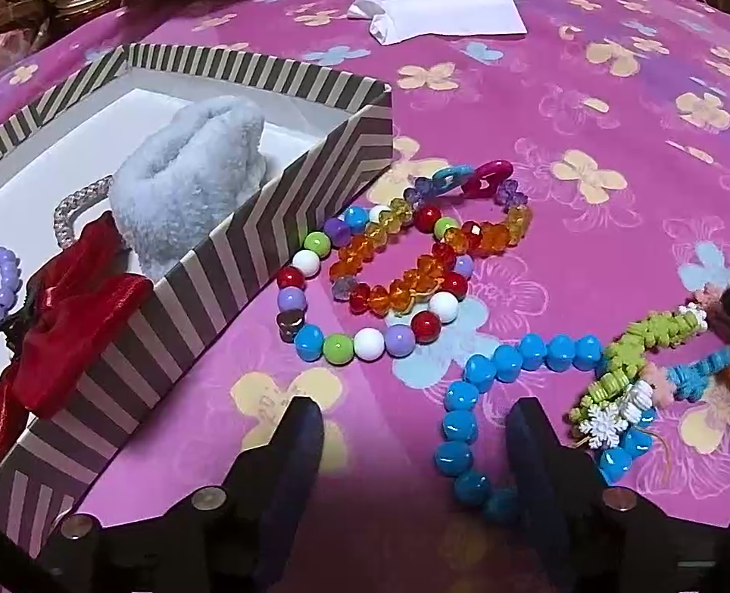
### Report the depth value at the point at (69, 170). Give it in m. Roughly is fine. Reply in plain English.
About 0.23m from the camera.

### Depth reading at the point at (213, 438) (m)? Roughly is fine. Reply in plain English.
Estimated at 0.13m.

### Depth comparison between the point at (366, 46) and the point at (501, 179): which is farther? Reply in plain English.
It would be the point at (366, 46).

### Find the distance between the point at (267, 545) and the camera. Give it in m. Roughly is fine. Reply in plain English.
Close to 0.07m.

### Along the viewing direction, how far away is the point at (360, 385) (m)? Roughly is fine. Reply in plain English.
About 0.14m.

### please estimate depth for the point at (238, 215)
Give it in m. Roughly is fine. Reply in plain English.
0.13m from the camera.

